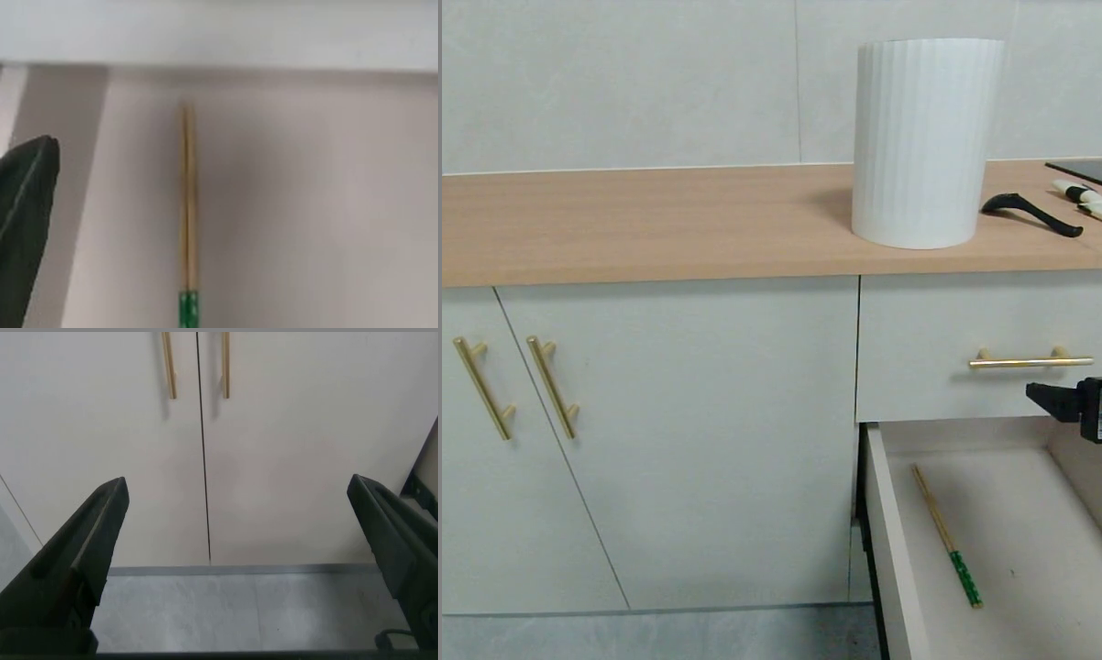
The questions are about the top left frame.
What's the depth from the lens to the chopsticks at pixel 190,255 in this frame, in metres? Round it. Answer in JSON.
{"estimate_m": 0.44}
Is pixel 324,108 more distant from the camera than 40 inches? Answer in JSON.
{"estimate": false}
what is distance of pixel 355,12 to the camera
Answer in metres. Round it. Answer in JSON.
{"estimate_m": 0.26}
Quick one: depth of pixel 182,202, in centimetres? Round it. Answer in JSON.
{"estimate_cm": 46}
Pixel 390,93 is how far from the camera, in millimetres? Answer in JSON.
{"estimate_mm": 494}
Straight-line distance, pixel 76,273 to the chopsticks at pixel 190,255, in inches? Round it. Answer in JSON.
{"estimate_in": 4}
